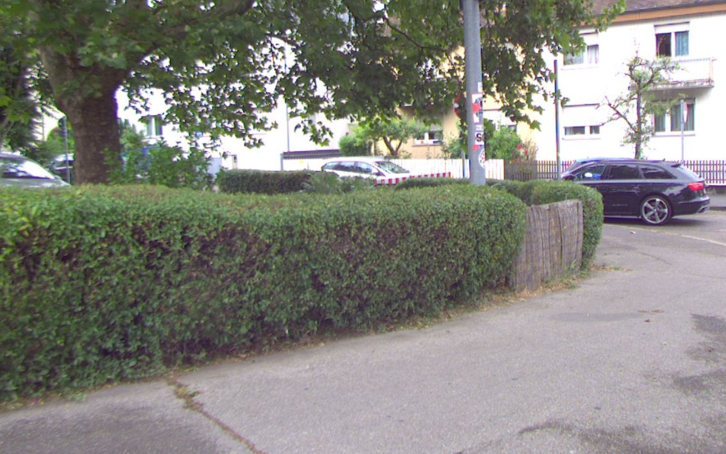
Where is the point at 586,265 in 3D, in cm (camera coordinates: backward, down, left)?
(-782, 44, -266)

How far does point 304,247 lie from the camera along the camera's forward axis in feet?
15.3

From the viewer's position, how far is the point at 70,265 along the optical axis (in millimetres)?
3839

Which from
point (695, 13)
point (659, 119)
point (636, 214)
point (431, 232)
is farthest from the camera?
point (659, 119)

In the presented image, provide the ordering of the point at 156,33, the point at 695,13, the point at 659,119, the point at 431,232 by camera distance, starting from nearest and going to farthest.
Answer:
the point at 431,232 → the point at 156,33 → the point at 695,13 → the point at 659,119

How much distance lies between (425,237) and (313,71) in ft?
13.0

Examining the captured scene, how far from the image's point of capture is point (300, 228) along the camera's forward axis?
4.62m

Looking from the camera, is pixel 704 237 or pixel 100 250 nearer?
pixel 100 250

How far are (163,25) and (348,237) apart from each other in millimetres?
3999

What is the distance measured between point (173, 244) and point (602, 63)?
2553 cm

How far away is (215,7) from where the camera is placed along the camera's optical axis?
346 inches

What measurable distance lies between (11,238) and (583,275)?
6.05 m

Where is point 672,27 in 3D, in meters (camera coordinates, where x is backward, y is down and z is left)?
(-24.68, -7.44, -12.05)

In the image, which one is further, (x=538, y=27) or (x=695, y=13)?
(x=695, y=13)

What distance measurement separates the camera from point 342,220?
4.77 meters

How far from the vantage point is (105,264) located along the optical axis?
3856mm

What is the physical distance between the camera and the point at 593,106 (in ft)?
88.1

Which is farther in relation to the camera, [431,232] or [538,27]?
[538,27]

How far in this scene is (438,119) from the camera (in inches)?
443

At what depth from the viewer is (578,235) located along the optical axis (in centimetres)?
741

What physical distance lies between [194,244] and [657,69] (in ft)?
70.8

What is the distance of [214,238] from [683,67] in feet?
78.4

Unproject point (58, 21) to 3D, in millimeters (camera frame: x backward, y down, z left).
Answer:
(-7964, -2313, 3526)
